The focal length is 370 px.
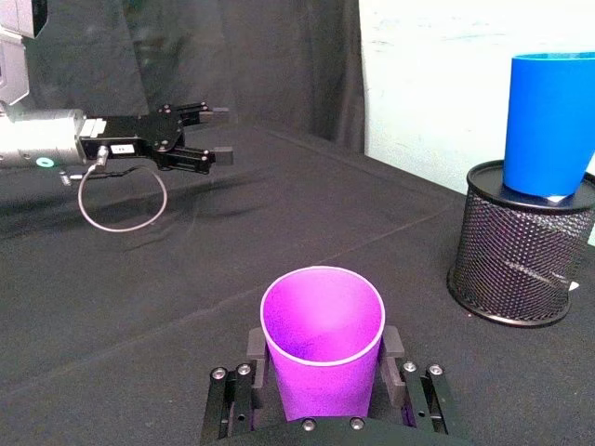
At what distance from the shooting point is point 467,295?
284mm

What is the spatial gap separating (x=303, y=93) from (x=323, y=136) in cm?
13.0

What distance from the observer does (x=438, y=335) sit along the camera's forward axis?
0.863ft

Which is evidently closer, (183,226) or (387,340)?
(387,340)

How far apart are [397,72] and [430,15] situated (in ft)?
0.480

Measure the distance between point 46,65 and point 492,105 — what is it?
0.814 m

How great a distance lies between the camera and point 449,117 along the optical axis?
0.763 m

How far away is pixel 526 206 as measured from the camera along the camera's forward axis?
0.726ft

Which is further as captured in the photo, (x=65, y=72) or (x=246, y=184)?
(x=65, y=72)

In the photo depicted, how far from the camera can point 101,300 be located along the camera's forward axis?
32.2cm

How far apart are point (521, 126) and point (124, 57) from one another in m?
0.724

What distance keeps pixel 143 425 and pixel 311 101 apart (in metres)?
0.841

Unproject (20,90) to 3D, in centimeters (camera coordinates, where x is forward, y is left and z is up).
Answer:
(31.5, 24.0, 11.6)

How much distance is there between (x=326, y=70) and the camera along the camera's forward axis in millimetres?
909

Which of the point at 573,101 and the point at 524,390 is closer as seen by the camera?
the point at 573,101

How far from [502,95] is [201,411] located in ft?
2.273

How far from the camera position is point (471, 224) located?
0.853ft

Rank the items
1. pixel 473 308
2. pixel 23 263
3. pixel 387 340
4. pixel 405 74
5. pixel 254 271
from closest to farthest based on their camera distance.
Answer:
1. pixel 387 340
2. pixel 473 308
3. pixel 254 271
4. pixel 23 263
5. pixel 405 74

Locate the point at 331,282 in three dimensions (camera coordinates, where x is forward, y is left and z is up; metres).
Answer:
(0.168, -0.016, -0.027)

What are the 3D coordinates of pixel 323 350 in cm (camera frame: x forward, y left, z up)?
(18.3, -1.4, -6.4)

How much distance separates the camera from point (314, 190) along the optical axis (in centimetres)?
50.0

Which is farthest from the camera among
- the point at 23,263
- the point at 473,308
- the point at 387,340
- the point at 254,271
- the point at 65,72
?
the point at 65,72

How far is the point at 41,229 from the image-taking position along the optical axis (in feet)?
1.466
